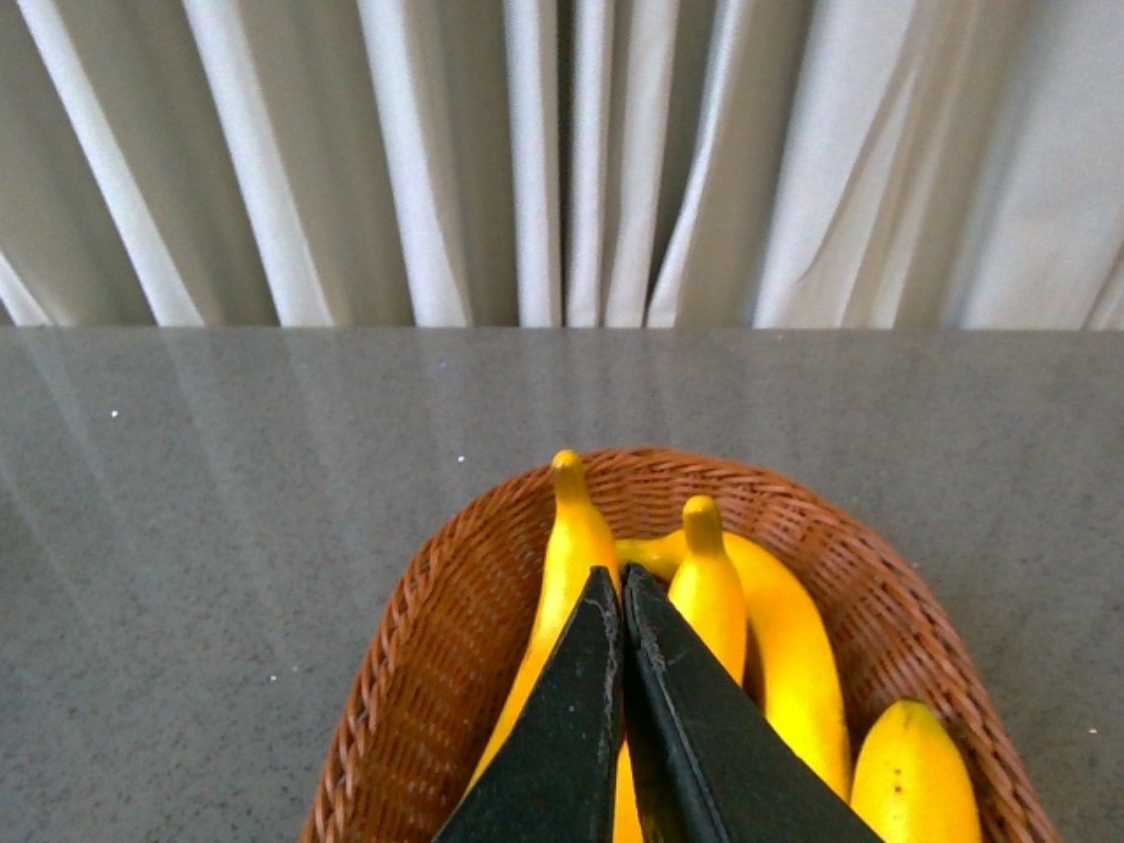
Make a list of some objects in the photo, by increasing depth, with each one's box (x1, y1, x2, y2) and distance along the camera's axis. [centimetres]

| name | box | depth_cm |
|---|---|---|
| yellow banana | [850, 699, 982, 843] | 22.6 |
| yellow banana | [667, 495, 746, 685] | 27.5 |
| yellow banana | [616, 530, 852, 799] | 28.9 |
| yellow banana | [469, 450, 620, 789] | 30.7 |
| brown wicker basket | [300, 448, 1059, 843] | 31.6 |
| white curtain | [0, 0, 1124, 328] | 53.6 |

